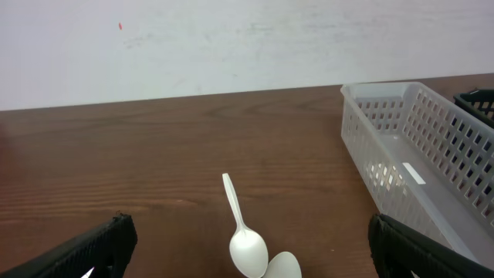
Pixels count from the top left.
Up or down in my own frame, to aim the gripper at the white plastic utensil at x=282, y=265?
down
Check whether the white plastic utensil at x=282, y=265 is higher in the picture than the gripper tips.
no
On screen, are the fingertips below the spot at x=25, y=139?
yes
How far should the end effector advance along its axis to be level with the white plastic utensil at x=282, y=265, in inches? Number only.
3.8
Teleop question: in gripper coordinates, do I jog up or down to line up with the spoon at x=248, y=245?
down
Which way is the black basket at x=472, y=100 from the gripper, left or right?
right
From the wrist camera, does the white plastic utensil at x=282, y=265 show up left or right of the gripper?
right
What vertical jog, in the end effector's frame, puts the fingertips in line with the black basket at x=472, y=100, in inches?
down: 1.5
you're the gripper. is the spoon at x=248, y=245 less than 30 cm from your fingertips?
yes
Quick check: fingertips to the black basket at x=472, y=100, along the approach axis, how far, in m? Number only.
0.290
